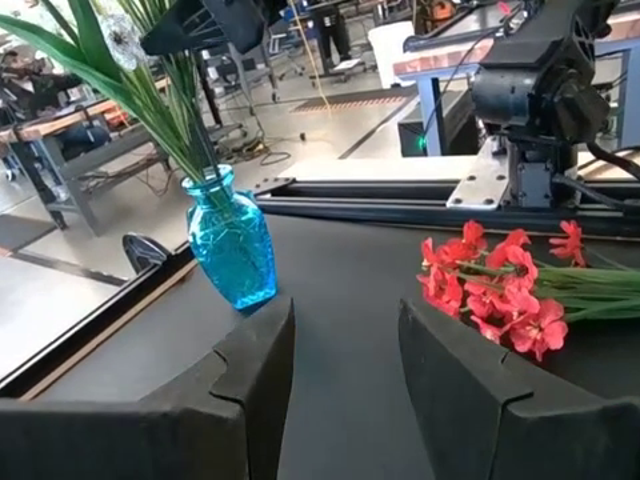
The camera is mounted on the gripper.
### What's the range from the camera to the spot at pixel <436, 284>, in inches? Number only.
12.2

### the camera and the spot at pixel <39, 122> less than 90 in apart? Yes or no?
no

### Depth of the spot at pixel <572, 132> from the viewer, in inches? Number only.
13.6

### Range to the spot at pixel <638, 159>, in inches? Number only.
17.6

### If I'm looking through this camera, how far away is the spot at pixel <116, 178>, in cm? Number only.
345.6

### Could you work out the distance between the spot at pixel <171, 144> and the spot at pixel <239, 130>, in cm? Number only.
421.2

